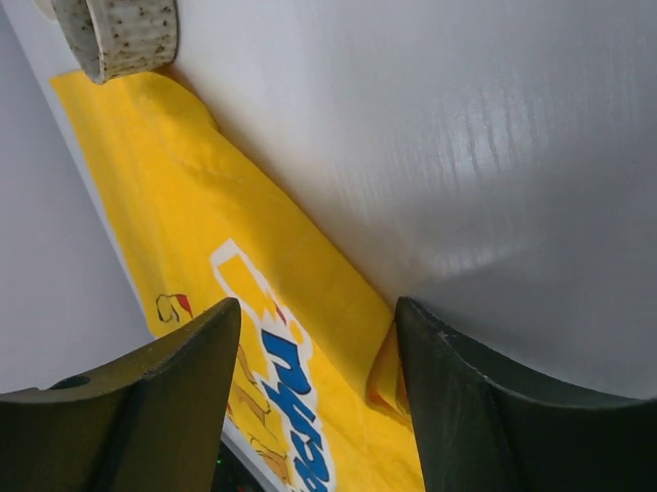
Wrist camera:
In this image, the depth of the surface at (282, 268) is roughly sixteen centimetres.
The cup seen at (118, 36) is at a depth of eighteen centimetres.
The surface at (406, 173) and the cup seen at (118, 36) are fifteen centimetres apart.
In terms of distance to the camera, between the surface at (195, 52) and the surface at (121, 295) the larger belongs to the surface at (121, 295).
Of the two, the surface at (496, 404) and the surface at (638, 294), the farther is the surface at (638, 294).
